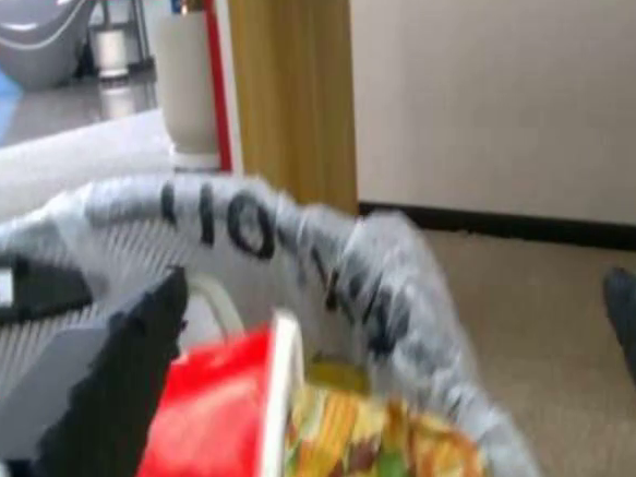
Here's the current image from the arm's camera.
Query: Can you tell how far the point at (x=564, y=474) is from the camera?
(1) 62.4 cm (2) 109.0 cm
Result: 1
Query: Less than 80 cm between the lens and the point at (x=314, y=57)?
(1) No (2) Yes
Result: 1
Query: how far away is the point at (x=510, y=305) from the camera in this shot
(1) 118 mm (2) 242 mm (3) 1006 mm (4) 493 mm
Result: 3
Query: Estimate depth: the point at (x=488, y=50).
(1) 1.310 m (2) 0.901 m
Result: 1
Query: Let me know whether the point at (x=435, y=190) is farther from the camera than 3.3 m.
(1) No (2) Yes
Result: 1
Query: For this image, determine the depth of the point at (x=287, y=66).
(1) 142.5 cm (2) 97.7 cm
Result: 2
